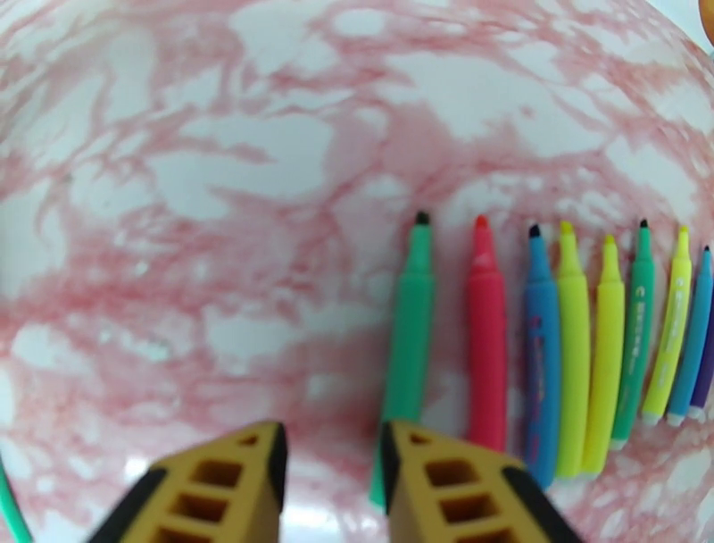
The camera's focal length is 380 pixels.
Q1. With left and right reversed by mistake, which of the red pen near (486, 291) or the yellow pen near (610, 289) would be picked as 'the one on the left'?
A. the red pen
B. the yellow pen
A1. B

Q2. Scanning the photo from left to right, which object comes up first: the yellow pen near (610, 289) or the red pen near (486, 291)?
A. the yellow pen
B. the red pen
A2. B

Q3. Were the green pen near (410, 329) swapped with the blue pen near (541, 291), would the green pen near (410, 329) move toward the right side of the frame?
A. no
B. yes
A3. B

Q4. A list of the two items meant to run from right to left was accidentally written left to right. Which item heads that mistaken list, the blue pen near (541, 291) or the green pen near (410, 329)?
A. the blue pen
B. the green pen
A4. B

